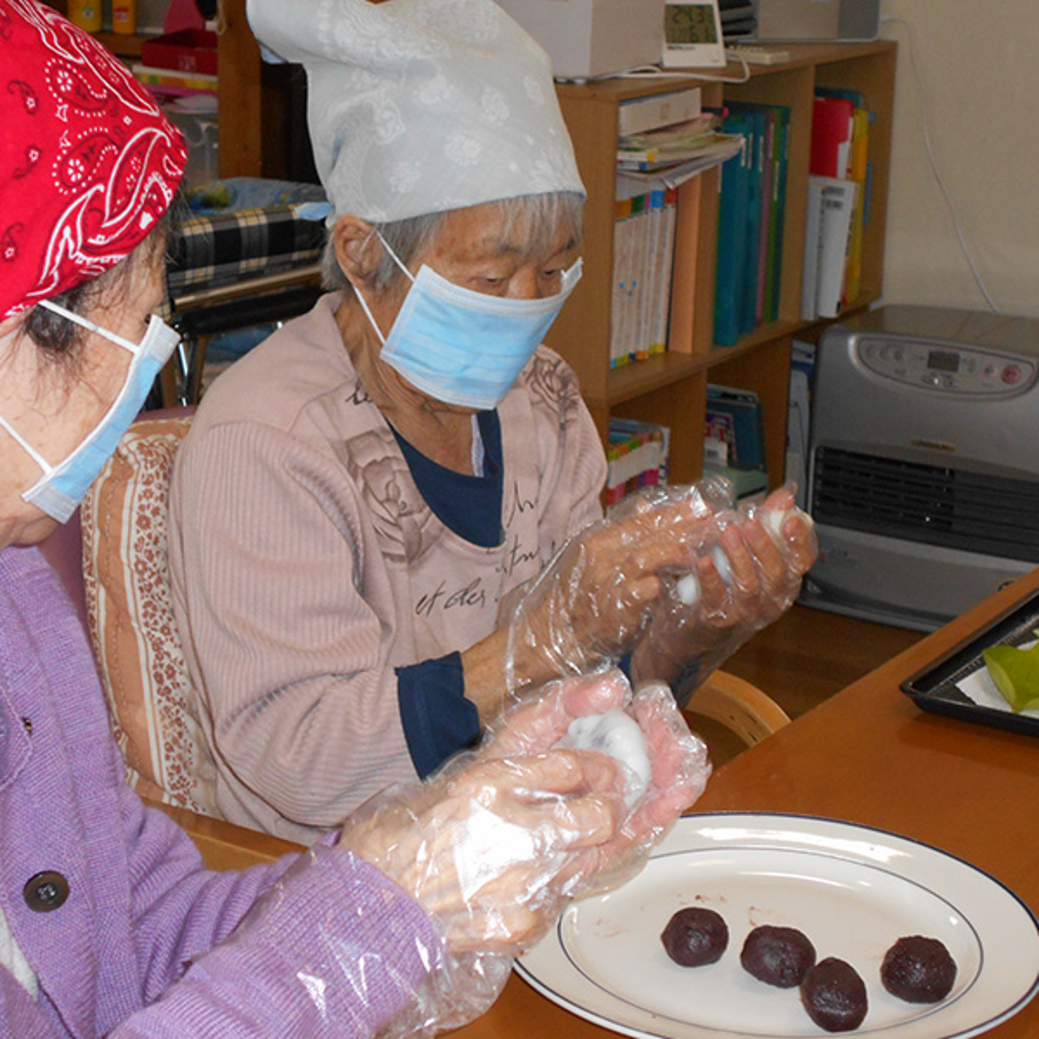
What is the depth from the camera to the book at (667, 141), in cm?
262.3
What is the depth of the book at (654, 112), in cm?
258.6
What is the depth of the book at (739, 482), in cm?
333.4
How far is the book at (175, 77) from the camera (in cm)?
320.1
